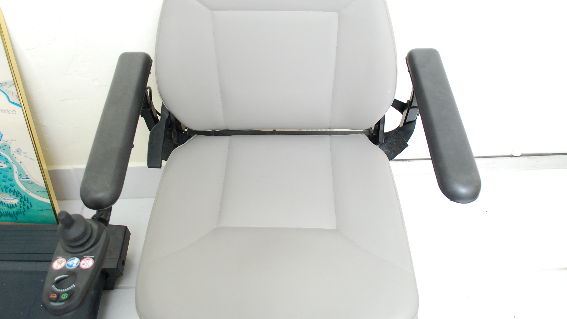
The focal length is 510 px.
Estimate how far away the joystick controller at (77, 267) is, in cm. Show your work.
Opposite edges: (79, 214), (60, 314)
Real span ≈ 14.5 cm
Apparent span = sqrt((79 - 60)^2 + (314 - 214)^2) = 102 px
Depth = focal length * real span / apparent span = 510 * 14.5 / 102 = 72.5 cm
